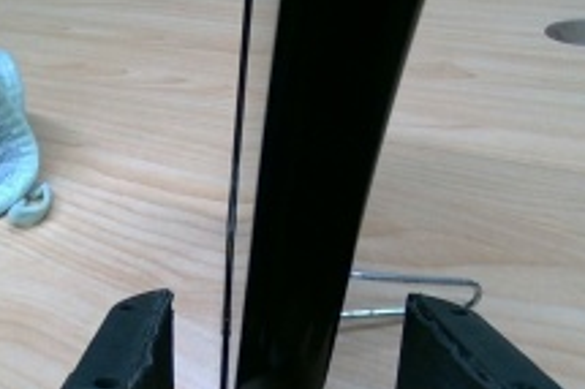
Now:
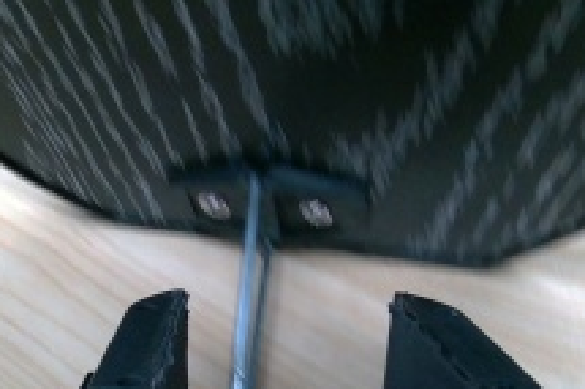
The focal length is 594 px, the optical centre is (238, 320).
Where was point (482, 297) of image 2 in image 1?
hidden
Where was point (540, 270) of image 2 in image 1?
hidden
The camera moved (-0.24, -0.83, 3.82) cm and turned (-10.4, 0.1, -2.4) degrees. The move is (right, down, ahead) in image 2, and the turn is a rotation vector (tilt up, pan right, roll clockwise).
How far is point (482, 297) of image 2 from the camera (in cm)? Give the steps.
Match in image 1: hidden, so can't triangulate
Depth ≈ 14.3 cm
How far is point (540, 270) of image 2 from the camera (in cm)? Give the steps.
Match in image 1: hidden, so can't triangulate
Depth ≈ 14.8 cm
